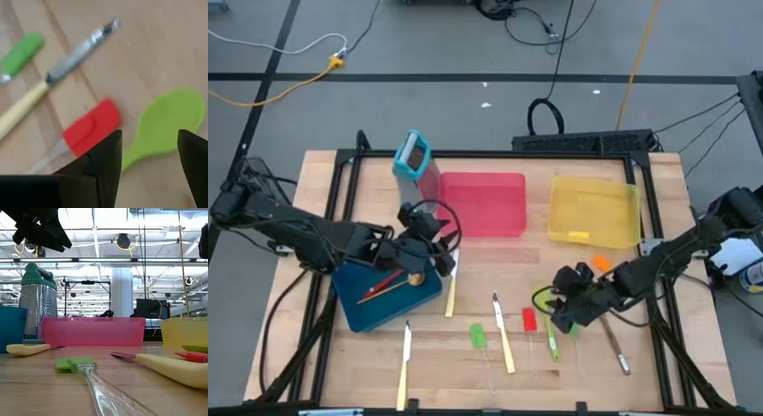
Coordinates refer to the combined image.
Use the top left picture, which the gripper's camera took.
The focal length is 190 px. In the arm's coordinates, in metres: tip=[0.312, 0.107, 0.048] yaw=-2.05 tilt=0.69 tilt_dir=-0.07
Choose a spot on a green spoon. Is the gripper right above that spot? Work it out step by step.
Green spoon: at (168, 121)
Where the gripper would land: (160, 140)
Error right in the picture ≈ 0.006 m
Error up in the picture ≈ 0.016 m
Picture right, in the arm's axes = (cos(yaw), sin(yaw)) = (cos(-2.05), sin(-2.05)) = (-0.461, -0.887)
Picture up, in the arm's axes = (-sin(yaw), cos(yaw)) = (0.887, -0.461)
Move = error right * picture right + error up * picture up = 0.006 * (-0.461, -0.887) + 0.016 * (0.887, -0.461) = (0.011, -0.013) m
Target = tip + move = (0.312, 0.107) + (0.011, -0.013) = (0.323, 0.094) m
Length of the move = sqrt(0.011^2 + (-0.013)^2) = 0.017 m
Lined up (within 0.02 m)? 0.017 < 0.02, so yes
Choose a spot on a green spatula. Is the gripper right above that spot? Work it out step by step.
Green spatula: at (18, 53)
Where the gripper would land: (160, 140)
Error right in the picture ≈ -0.176 m
Error up in the picture ≈ 0.111 m
Picture right, in the arm's axes = (cos(yaw), sin(yaw)) = (cos(-2.05), sin(-2.05)) = (-0.461, -0.887)
Picture up, in the arm's axes = (-sin(yaw), cos(yaw)) = (0.887, -0.461)
Move = error right * picture right + error up * picture up = -0.176 * (-0.461, -0.887) + 0.111 * (0.887, -0.461) = (0.180, 0.105) m
Target = tip + move = (0.312, 0.107) + (0.180, 0.105) = (0.492, 0.212) m
Length of the move = sqrt(0.180^2 + 0.105^2) = 0.208 m
Lined up (within 0.02 m)? 0.208 >= 0.02, so no
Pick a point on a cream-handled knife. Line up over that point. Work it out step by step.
Cream-handled knife: at (9, 118)
Where the gripper would land: (160, 140)
Error right in the picture ≈ -0.165 m
Error up in the picture ≈ 0.026 m
Picture right, in the arm's axes = (cos(yaw), sin(yaw)) = (cos(-2.05), sin(-2.05)) = (-0.461, -0.887)
Picture up, in the arm's axes = (-sin(yaw), cos(yaw)) = (0.887, -0.461)
Move = error right * picture right + error up * picture up = -0.165 * (-0.461, -0.887) + 0.026 * (0.887, -0.461) = (0.099, 0.134) m
Target = tip + move = (0.312, 0.107) + (0.099, 0.134) = (0.411, 0.241) m
Length of the move = sqrt(0.099^2 + 0.134^2) = 0.167 m
Lined up to begin with (within 0.02 m)? 0.167 >= 0.02, so no
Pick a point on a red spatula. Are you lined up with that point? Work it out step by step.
Red spatula: at (92, 127)
Where the gripper would land: (160, 140)
Error right in the picture ≈ -0.063 m
Error up in the picture ≈ 0.013 m
Picture right, in the arm's axes = (cos(yaw), sin(yaw)) = (cos(-2.05), sin(-2.05)) = (-0.461, -0.887)
Picture up, in the arm's axes = (-sin(yaw), cos(yaw)) = (0.887, -0.461)
Move = error right * picture right + error up * picture up = -0.063 * (-0.461, -0.887) + 0.013 * (0.887, -0.461) = (0.041, 0.050) m
Target = tip + move = (0.312, 0.107) + (0.041, 0.050) = (0.353, 0.157) m
Length of the move = sqrt(0.041^2 + 0.050^2) = 0.065 m
Lined up (within 0.02 m)? 0.065 >= 0.02, so no
